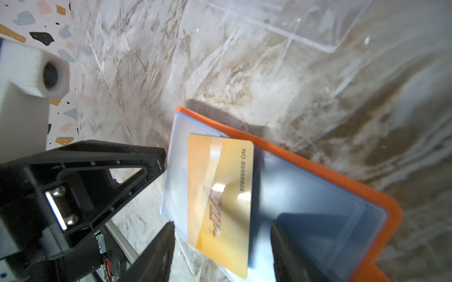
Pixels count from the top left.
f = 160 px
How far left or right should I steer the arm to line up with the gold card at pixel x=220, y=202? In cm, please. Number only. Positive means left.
0.1
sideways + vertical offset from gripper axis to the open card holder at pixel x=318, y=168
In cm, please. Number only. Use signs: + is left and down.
(-5.1, -3.7)
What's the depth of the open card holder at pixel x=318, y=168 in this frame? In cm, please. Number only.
8.3
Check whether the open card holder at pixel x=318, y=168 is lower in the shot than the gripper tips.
no
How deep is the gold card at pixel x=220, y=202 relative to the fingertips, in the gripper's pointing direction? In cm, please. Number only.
1.7
